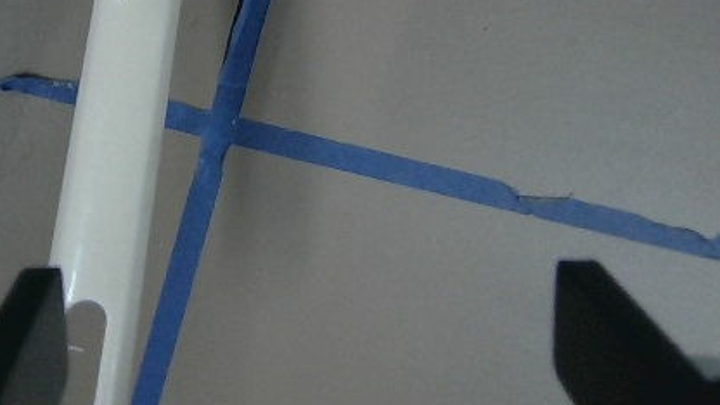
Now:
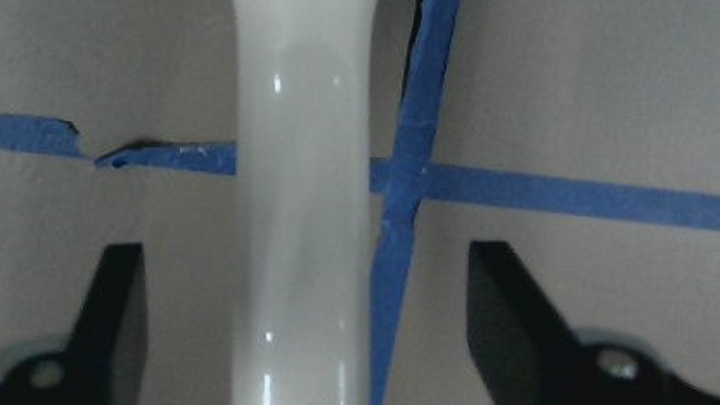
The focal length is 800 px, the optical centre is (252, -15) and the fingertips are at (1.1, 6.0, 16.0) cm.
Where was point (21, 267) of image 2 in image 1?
out of view
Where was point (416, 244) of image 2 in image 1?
[223, 180]
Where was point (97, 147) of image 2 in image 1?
out of view
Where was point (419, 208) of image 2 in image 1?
[228, 151]
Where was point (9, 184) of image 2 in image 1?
out of view
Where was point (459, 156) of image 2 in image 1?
[260, 114]
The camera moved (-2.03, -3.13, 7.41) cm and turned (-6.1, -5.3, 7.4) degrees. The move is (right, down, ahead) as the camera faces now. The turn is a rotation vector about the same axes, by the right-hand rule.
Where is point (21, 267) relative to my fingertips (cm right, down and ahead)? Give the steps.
Match in image 1: out of view, so can't triangulate
Depth ≈ 21.1 cm
Right of the camera = (x − centre x) × depth / focal length = (21 − 252) × 21.1 / 800 = -6.1 cm
Down from the camera = (y − centre y) × depth / focal length = (267 − (-15)) × 21.1 / 800 = 7.4 cm
Offset = (right, down, depth) − fingertips = (-6.1, 7.4, 21.1) − (1.1, 6.0, 16.0) = (-7.2, 1.4, 5.1) cm
Between the fingers? no
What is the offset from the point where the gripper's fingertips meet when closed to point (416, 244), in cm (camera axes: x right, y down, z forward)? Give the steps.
Match in image 1: (223, 180)
Lens distortion: small
Without the rotation = (223, 180) rotated by (6.1, 5.3, -7.4) degrees = (316, 90)
Shift in y = 90 − 244 = -154 px
Pixels from centre = 90 − (-15) = 105 px
Depth = (focal length × move down − pixels from centre × move ahead) / shift = (800 × (-3.13) − 105 × 7.41) / (-154) = (-2504 − 778.05) / (-154) = -3282.05 / (-154) = 21.3 cm
Right of the camera = (x − centre x) × depth / focal length = (416 − 252) × 21.3 / 800 = 4.4 cm
Down from the camera = (y − centre y) × depth / focal length = (244 − (-15)) × 21.3 / 800 = 6.9 cm
Offset = (right, down, depth) − fingertips = (4.4, 6.9, 21.3) − (1.1, 6.0, 16.0) = (3.3, 0.9, 5.3) cm
Between the fingers? no
